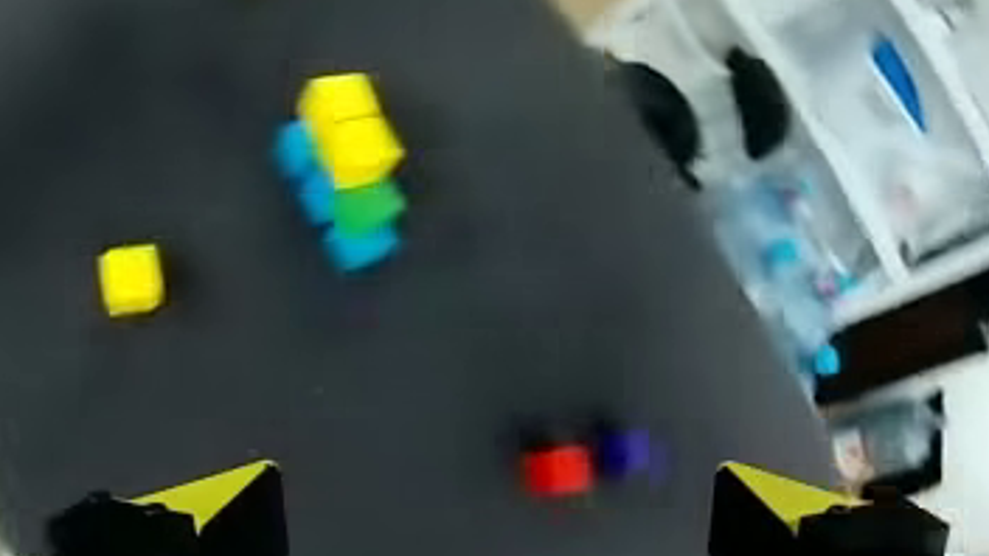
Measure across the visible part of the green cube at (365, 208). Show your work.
True span ≈ 4.3 cm
Endpoints: (336, 218), (400, 197)
Span in the image = √((400 − 336)² + (218 − 197)²) = 67 px
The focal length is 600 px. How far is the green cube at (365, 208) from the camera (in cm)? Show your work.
Distance from the camera = focal length × true span ÷ span in the image = 600 × 4.3 ÷ 67 = 38.5 cm
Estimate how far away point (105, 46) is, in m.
0.341
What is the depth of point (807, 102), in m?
1.437
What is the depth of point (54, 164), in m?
0.299
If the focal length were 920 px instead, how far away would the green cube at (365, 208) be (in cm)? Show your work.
Distance from the camera = focal length × true span ÷ span in the image = 920 × 4.3 ÷ 67 = 59.0 cm
